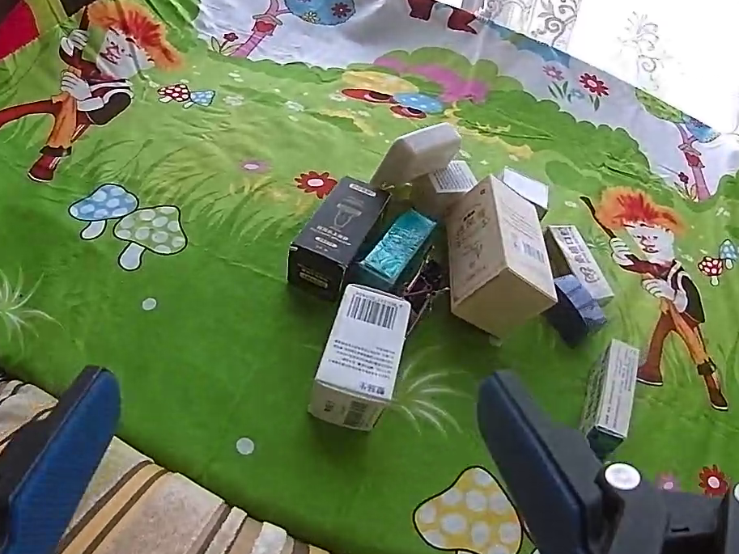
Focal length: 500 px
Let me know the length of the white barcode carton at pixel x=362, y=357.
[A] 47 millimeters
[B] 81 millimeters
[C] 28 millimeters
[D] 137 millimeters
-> B
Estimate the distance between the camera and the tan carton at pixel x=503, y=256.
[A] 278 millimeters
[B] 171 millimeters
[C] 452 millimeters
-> A
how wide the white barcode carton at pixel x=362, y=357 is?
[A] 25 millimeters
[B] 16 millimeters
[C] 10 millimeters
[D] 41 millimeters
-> D
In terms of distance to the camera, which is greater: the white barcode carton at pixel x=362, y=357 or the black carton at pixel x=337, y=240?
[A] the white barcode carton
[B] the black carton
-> B
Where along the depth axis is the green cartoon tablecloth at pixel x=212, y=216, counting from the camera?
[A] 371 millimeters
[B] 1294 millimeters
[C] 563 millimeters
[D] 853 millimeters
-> A
